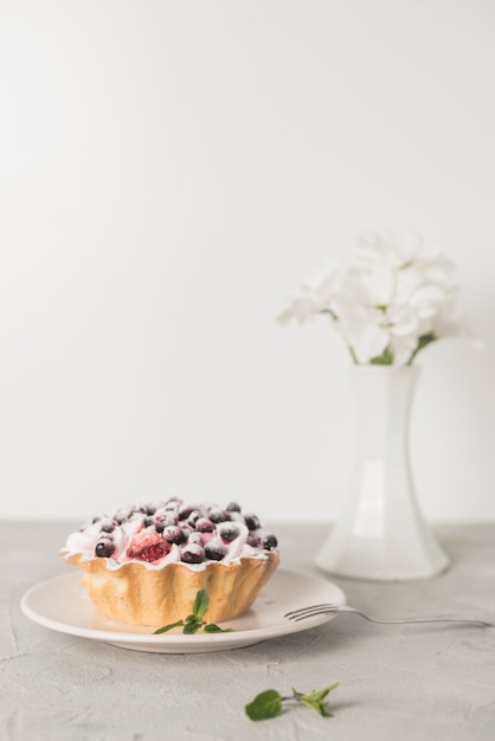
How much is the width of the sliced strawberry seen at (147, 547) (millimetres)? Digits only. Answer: 22
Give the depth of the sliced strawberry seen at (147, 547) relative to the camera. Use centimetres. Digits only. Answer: 81.5
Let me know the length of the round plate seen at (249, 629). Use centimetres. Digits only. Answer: 17.4
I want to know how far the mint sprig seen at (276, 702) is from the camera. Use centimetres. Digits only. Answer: 72.7
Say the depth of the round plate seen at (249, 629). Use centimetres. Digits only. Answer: 82.7
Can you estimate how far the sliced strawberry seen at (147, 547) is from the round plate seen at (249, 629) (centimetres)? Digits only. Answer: 7.2
